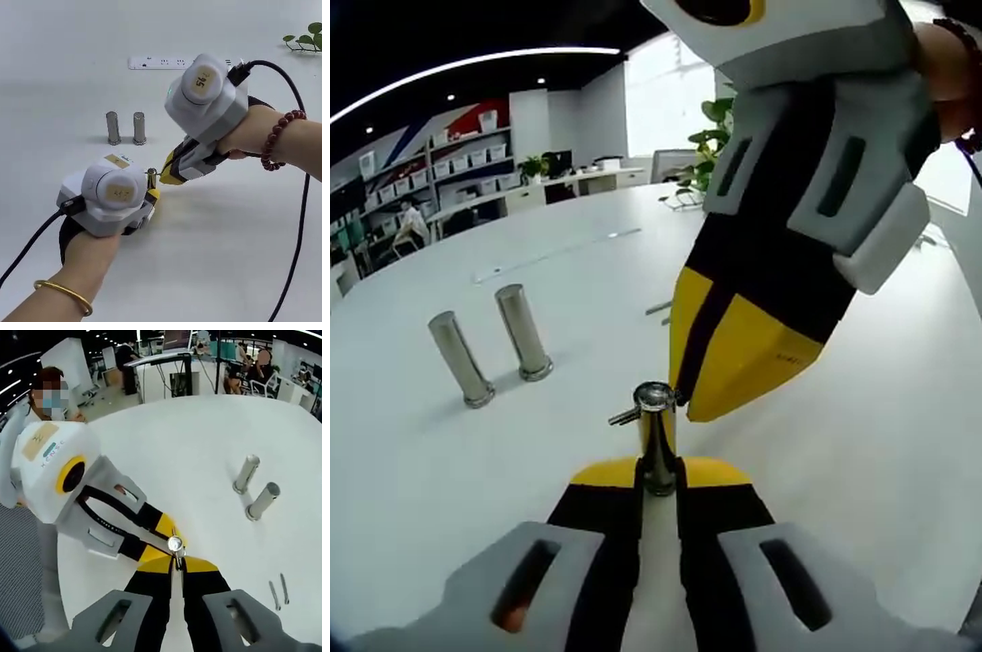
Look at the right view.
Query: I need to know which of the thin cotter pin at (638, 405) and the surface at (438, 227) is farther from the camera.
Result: The surface at (438, 227).
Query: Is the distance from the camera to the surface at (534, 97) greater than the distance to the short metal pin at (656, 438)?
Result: Yes.
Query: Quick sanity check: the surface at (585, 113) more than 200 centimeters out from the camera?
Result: Yes.
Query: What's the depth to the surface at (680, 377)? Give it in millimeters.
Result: About 96 millimeters.
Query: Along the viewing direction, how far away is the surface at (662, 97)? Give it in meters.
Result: About 2.894 meters.
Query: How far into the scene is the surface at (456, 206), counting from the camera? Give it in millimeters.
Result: About 2550 millimeters.
